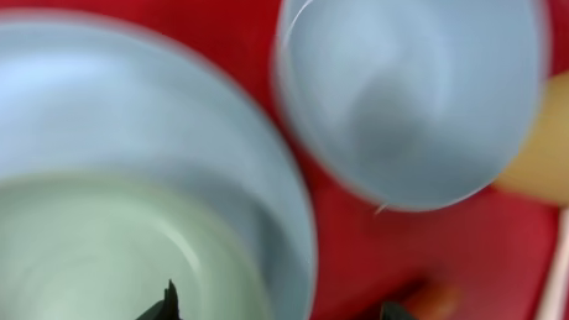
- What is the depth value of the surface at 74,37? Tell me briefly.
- 0.142 m or so.
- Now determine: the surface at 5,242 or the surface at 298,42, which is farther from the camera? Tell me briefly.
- The surface at 298,42, by depth.
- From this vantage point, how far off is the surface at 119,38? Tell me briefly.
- Somewhere near 0.145 m.
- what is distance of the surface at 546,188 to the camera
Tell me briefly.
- Roughly 0.187 m from the viewpoint.
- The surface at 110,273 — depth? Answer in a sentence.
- The surface at 110,273 sits about 0.157 m away.
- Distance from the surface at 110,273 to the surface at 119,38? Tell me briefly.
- Around 0.090 m.
